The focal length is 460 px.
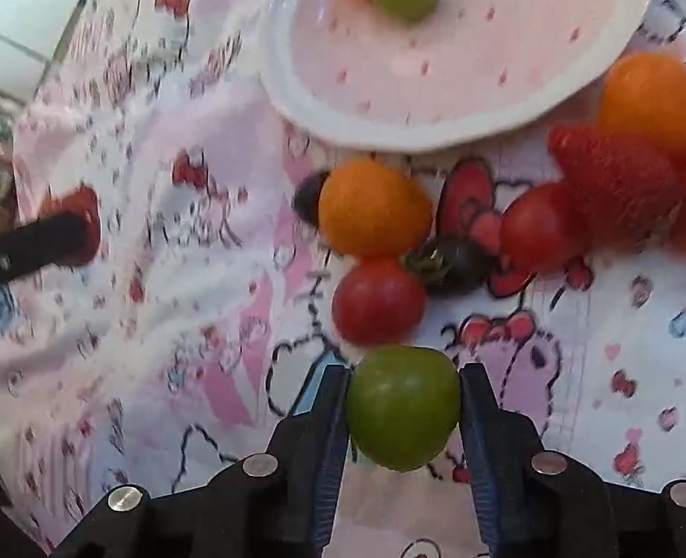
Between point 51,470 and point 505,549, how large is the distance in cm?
24.8

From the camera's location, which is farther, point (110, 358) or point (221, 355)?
point (110, 358)

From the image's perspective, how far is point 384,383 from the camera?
10.8cm

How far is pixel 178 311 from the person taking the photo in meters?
0.23

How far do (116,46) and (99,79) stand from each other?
0.03 metres

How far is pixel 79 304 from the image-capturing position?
275 millimetres

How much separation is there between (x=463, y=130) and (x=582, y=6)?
9.3 centimetres

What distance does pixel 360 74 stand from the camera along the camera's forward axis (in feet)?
0.71

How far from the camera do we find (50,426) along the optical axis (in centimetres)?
21.9

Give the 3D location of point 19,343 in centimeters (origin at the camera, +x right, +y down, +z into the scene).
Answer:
(-23.3, 4.8, 26.7)

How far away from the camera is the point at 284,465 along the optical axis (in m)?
0.08

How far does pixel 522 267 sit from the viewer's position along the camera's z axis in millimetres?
146

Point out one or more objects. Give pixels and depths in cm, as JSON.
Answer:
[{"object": "small green fruit", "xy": [401, 405], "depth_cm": 10.4}]

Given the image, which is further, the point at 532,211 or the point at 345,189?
the point at 345,189

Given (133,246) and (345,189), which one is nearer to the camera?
(345,189)

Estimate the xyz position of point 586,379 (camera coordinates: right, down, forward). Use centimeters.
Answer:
(7.7, 3.3, 13.0)

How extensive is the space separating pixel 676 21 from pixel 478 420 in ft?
0.59

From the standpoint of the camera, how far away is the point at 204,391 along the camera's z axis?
18.7 cm
